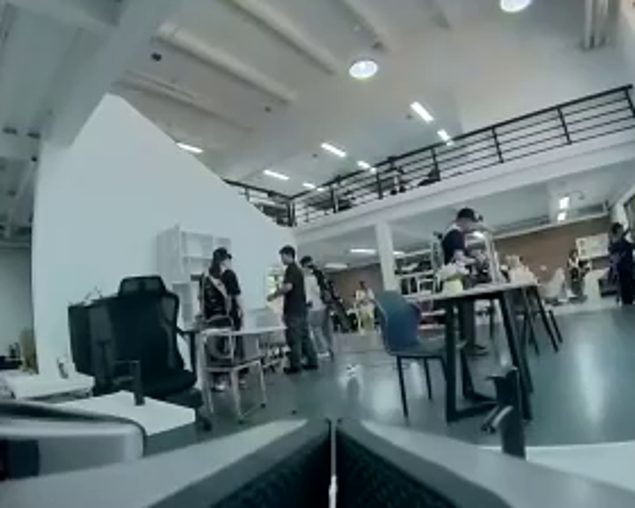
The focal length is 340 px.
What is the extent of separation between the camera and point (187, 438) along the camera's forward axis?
3.399 ft

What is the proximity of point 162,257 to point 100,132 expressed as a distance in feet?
5.130

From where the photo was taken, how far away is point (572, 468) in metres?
0.401

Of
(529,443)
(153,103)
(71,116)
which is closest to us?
(529,443)

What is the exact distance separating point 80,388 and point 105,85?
76.29 inches

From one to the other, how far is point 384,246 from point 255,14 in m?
5.129

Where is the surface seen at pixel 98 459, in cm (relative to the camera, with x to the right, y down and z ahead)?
(-10.9, 10.0, 13.8)

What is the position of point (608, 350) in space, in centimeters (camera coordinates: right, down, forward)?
(251.9, 84.8, 231.9)

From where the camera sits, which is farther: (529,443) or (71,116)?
(71,116)

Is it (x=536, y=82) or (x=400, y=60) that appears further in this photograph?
(x=400, y=60)

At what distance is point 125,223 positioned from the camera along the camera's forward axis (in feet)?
11.216

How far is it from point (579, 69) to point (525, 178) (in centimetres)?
232.2

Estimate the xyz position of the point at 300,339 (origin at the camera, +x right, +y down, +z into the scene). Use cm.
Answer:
(-21.1, 102.9, 405.7)

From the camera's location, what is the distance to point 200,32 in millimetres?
5855

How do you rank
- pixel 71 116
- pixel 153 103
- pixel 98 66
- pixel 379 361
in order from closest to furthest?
1. pixel 98 66
2. pixel 71 116
3. pixel 379 361
4. pixel 153 103

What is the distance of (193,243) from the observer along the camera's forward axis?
13.865 ft

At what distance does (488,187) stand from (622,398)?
4.833 metres

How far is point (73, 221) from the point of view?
9.217 feet

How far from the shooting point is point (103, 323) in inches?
89.50

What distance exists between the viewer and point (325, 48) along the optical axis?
263.65 inches

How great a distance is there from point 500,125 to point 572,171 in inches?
62.29

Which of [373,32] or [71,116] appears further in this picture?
[373,32]

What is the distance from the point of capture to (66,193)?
2.769 meters
